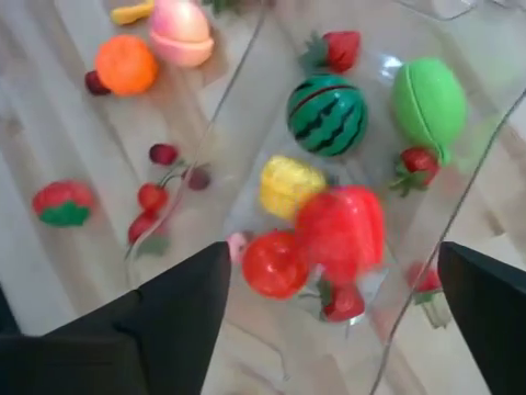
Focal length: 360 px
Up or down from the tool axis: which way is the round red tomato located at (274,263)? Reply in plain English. In the gripper frame, the vertical direction toward the round red tomato located at (274,263) is down.
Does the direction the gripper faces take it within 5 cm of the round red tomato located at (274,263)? no
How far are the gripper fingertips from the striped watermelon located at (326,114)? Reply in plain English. Distance from the fingertips to the striped watermelon located at (326,114): 16.6 cm.
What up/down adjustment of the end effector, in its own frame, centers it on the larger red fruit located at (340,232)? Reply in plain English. In gripper coordinates, the vertical correction needed to align with the larger red fruit located at (340,232) is 5.7 cm down.
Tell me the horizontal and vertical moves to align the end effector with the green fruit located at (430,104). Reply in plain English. The in-plane displacement between the gripper axis and the green fruit located at (430,104) amounts to 7.5 cm to the right and 2.7 cm up.
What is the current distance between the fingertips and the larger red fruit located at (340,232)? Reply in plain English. The Euclidean distance from the gripper fingertips to the larger red fruit located at (340,232) is 14.3 cm.
